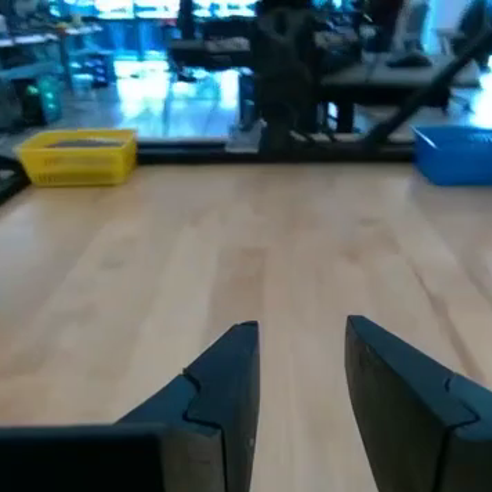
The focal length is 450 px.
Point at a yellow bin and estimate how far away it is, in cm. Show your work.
Position in the image: (71, 158)
Edge pixels: (20, 157), (136, 157)
Span in the image = 136 - 20 = 116 px
Actual span ≈ 15.6 cm
Depth = focal length * actual span / span in the image = 450 * 15.6 / 116 = 60.5 cm
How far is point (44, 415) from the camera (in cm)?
27.6
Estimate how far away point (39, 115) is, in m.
3.867
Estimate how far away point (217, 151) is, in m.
0.703
